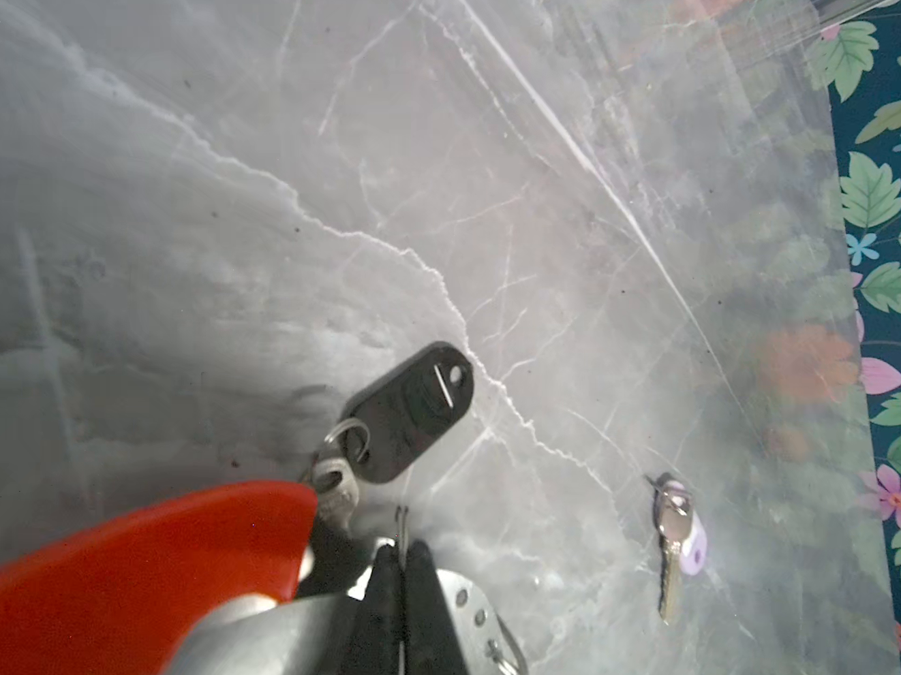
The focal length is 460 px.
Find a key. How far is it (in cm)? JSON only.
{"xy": [675, 500], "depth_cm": 20.8}
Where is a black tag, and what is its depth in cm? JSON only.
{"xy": [407, 410], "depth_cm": 13.0}
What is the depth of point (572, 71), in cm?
19.8
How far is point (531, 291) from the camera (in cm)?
16.9
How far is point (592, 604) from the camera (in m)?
0.173
